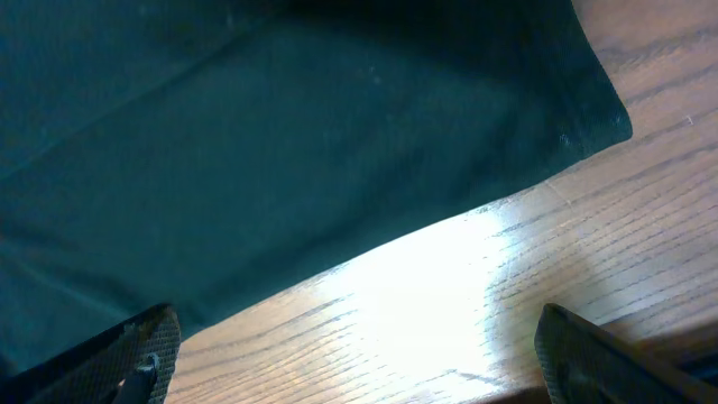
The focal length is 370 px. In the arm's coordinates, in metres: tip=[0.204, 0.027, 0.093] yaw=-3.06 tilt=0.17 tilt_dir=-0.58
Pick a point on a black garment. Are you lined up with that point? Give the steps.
Black garment: pixel (213, 168)
Where the gripper would land: (384, 202)
Offset right in the picture ≈ -0.097 m
Offset up in the picture ≈ 0.015 m
Picture right, in the arm's axes = (cos(yaw), sin(yaw)) = (cos(-3.06), sin(-3.06)) = (-0.997, -0.082)
Picture up, in the arm's axes = (-sin(yaw), cos(yaw)) = (0.082, -0.997)
Move = offset right · picture right + offset up · picture up = -0.097 · (-0.997, -0.082) + 0.015 · (0.082, -0.997) = (0.098, -0.007) m
Target = tip + move = (0.204, 0.027) + (0.098, -0.007) = (0.302, 0.020) m
Distance to move = √(0.098² + (-0.007)²) = 0.098 m
Lined up (within 0.02 m)? 0.098 ≥ 0.02, so no
